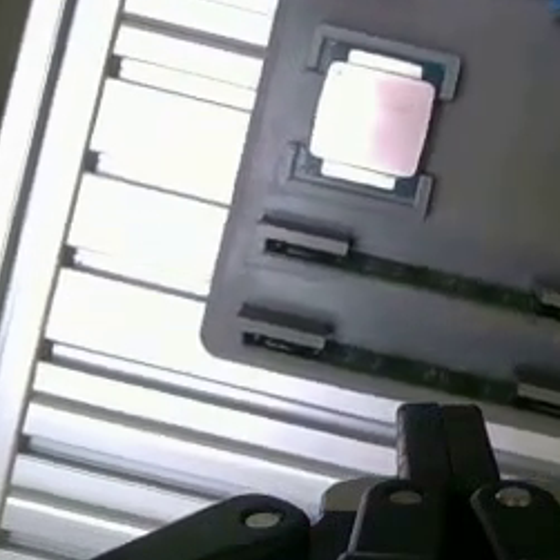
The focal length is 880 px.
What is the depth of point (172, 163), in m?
0.358
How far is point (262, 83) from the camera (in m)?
0.349
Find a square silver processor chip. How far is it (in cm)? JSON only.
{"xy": [371, 112], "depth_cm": 33.4}
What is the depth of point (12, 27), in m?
1.169
